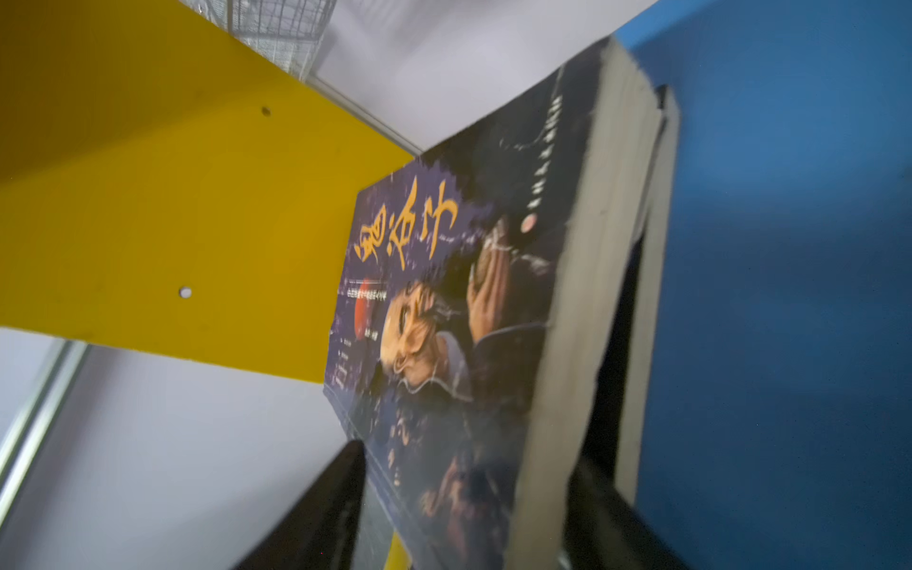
### Compute the left/right, up/down and forward/back components of the move to the curled-up cover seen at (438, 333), in the hand frame.
0.2 inches left, then 0.8 inches up, then 1.1 inches forward

